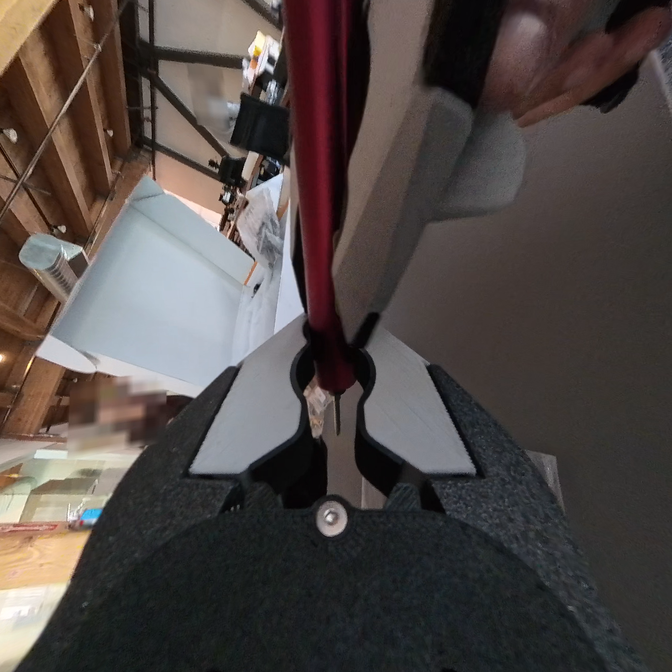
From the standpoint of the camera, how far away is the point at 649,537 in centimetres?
12.2

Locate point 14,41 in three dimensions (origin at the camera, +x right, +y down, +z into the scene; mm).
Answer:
(-2715, -2487, 2378)

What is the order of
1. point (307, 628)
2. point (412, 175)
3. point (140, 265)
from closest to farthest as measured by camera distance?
point (307, 628) < point (412, 175) < point (140, 265)

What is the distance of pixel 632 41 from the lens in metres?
0.094

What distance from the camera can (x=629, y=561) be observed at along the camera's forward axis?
4.91 inches

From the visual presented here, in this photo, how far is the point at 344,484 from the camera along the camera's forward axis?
12.00 inches

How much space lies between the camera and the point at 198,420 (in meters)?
0.075

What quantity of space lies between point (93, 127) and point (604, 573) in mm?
7396

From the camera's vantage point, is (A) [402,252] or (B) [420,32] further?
(A) [402,252]

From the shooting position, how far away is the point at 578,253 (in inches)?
6.84

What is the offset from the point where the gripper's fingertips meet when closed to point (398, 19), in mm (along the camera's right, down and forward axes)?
(13, -49, -96)

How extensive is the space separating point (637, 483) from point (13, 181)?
5.741 m

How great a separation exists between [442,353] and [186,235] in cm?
59.1

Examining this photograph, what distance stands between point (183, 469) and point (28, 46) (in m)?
5.860

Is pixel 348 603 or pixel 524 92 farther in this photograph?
pixel 524 92

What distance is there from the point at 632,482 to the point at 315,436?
30.4 centimetres

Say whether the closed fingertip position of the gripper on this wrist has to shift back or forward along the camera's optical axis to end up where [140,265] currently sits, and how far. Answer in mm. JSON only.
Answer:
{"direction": "forward", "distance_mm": 365}

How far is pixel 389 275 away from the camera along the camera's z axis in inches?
3.05

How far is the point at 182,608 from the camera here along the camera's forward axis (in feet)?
0.135

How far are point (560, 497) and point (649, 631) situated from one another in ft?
0.163

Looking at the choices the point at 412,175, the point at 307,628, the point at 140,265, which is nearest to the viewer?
the point at 307,628

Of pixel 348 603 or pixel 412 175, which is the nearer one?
pixel 348 603

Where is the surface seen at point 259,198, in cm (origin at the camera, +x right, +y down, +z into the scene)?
(-14.3, -25.6, 52.6)

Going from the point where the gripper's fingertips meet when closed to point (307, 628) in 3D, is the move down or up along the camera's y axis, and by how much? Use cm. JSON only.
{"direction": "down", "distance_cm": 5.6}

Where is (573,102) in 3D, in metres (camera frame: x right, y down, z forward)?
(0.093, -0.092, 0.111)

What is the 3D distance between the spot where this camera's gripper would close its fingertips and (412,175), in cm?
9.4

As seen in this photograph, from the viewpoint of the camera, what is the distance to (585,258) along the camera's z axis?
6.69 inches
